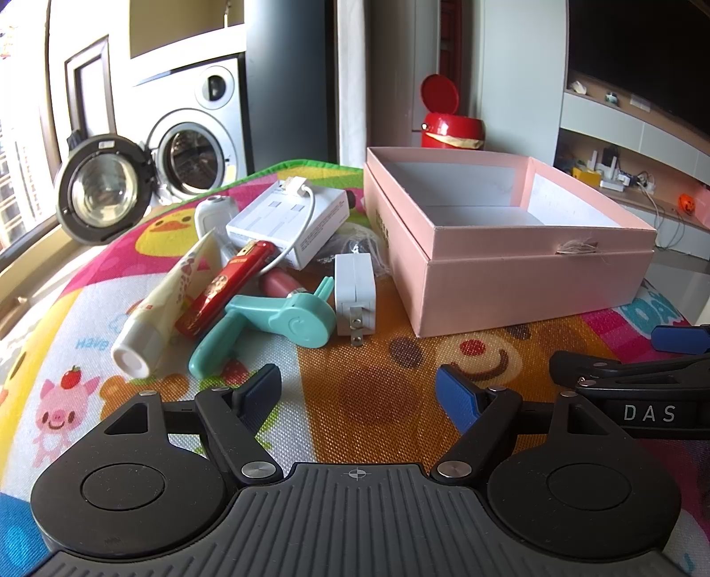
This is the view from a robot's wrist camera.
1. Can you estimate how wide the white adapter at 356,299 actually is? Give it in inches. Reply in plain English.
About 0.8in.
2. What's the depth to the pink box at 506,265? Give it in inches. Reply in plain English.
Looks like 6.6in.
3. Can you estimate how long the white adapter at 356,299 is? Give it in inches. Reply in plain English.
2.1in end to end.
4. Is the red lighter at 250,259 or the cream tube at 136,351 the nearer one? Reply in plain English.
Should be the cream tube.
